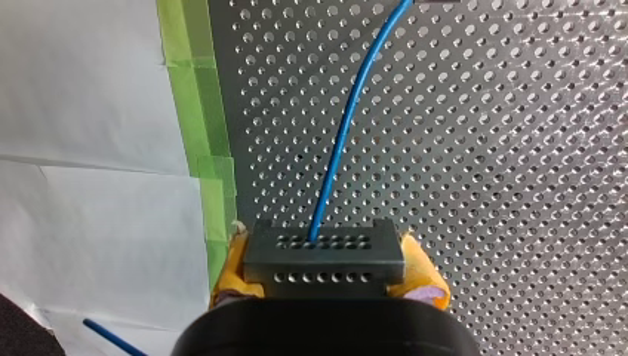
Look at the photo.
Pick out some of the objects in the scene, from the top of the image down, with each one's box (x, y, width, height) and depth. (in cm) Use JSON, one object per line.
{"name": "white paper sheet", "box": [0, 0, 188, 175], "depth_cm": 46.5}
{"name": "green tape", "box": [157, 0, 80, 288], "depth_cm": 43.5}
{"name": "white paper sheet", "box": [0, 162, 209, 188], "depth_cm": 56.4}
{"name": "white paper sheet", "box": [44, 312, 137, 44], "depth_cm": 66.7}

